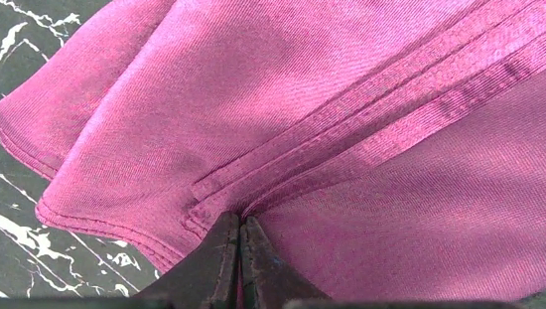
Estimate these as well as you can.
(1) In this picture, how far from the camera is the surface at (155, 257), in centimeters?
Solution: Roughly 15cm
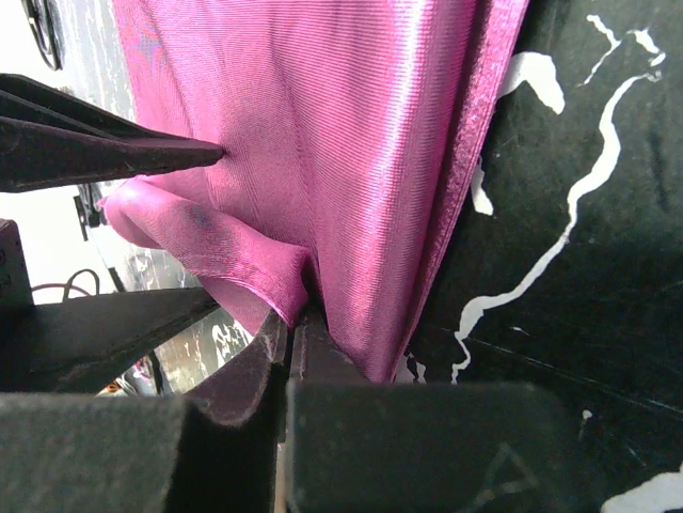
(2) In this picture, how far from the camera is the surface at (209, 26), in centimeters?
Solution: Roughly 16cm
